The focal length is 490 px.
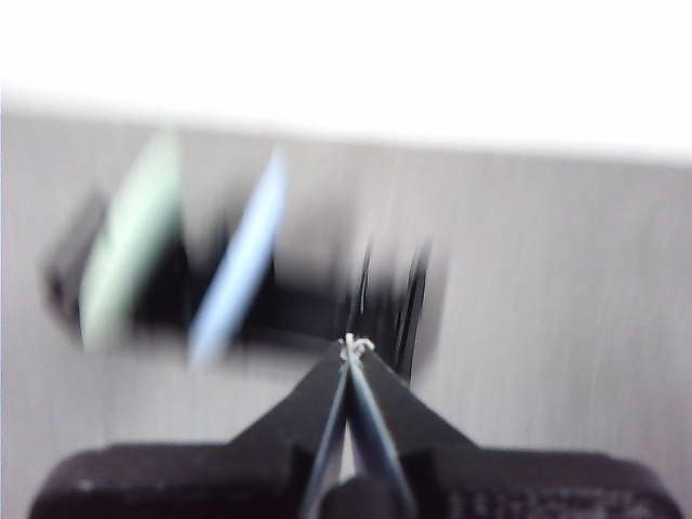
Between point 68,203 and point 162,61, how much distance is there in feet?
0.874

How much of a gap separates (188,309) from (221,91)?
408 mm

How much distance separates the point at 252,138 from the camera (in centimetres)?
76.0

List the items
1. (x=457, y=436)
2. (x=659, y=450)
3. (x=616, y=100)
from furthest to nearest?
(x=616, y=100), (x=659, y=450), (x=457, y=436)

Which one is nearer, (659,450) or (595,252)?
(659,450)

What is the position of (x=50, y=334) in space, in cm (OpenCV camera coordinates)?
(-34.9, 8.8, 56.1)

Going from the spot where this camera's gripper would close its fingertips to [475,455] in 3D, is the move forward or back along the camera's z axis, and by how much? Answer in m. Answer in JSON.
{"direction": "back", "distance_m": 0.076}

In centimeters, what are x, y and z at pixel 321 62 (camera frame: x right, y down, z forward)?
(-4.9, -28.7, 71.7)

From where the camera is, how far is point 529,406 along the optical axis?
19.19 inches

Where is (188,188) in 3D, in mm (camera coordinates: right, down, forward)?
(-239, -100, 703)

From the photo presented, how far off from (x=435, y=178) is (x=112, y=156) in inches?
19.16

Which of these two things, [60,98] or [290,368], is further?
[60,98]

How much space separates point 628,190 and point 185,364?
0.609 metres

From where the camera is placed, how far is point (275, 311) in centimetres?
56.0

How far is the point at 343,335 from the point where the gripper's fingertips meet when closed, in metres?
0.406

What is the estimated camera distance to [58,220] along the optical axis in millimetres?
674

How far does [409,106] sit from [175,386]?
50.9 cm

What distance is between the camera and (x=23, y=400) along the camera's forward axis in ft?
1.678

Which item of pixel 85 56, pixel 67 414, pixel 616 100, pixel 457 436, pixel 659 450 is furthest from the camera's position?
pixel 85 56

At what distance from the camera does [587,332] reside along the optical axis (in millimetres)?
536

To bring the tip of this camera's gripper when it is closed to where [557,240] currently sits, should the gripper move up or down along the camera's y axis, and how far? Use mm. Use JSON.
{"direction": "up", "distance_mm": 48}

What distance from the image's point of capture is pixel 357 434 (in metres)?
0.112

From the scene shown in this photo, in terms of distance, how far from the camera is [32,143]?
0.767 m

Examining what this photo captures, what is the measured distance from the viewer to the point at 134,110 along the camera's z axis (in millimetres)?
804

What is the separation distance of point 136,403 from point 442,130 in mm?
564

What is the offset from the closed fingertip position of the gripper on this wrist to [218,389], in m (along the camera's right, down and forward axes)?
(-0.143, 0.113, 0.380)

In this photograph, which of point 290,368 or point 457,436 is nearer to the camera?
point 457,436
